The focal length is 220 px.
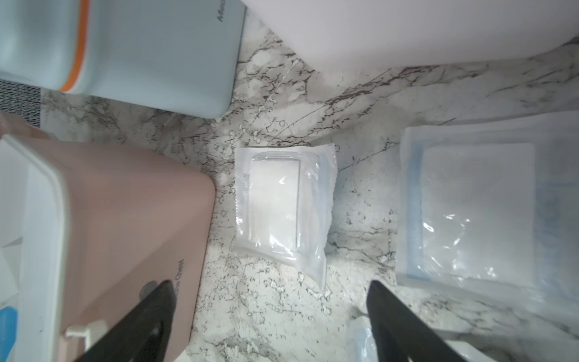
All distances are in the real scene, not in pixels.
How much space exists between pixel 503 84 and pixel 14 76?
0.870 ft

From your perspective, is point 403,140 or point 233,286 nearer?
point 403,140

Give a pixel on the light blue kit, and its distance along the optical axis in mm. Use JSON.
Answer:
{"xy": [154, 43], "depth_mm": 139}

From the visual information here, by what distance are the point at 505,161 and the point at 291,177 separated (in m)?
0.136

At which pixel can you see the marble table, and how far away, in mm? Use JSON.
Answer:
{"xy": [359, 78], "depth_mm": 169}

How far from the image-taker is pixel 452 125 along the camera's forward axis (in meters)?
0.147

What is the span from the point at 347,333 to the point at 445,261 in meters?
0.089

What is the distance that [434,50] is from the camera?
0.421 feet

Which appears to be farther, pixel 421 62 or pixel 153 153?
pixel 153 153

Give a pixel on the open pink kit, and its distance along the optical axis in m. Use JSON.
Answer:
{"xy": [125, 216], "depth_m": 0.151}

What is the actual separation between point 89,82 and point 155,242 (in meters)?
0.118

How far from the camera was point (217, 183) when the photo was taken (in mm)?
239

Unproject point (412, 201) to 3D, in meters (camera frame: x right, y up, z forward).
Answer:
(0.082, -0.012, 0.159)

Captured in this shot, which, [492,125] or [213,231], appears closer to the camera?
[492,125]

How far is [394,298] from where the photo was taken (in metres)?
0.086

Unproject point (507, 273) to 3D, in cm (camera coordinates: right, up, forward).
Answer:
(12.2, -4.8, 14.0)

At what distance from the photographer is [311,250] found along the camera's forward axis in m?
0.193

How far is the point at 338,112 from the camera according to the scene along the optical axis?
0.582 feet

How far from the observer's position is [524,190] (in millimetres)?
135

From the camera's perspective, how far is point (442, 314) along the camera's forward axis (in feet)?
0.511

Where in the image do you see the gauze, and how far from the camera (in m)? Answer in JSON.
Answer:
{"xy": [282, 210], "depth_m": 0.200}
